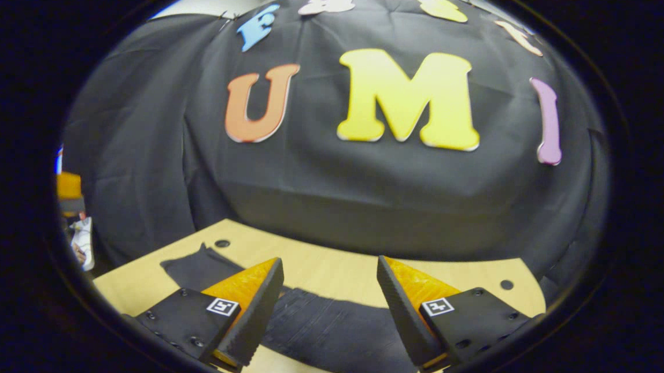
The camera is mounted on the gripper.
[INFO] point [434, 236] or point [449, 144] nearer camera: Point [449, 144]
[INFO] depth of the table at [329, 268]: 46.9 cm
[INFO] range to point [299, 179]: 54.2 cm
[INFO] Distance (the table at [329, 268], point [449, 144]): 47.9 cm
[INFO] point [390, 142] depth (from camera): 41.8 cm
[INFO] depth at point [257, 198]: 60.3 cm
